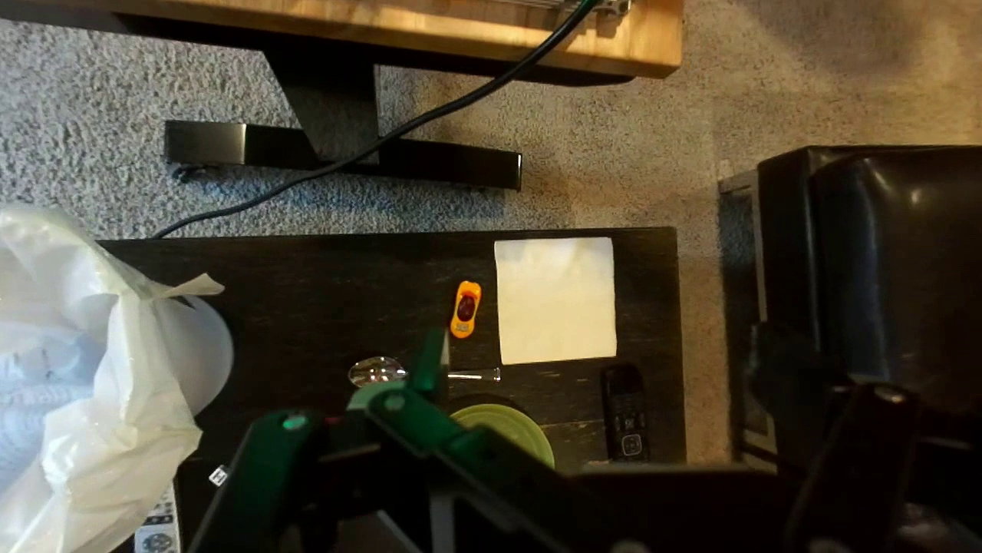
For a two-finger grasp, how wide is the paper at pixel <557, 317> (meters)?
About 0.163 meters, judging by the image.
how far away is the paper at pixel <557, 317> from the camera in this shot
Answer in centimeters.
76.7 centimeters, roughly.
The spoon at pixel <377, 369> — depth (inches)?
It's 28.1 inches away.
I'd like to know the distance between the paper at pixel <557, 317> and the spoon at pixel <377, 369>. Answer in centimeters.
Estimated: 24.8 centimeters.
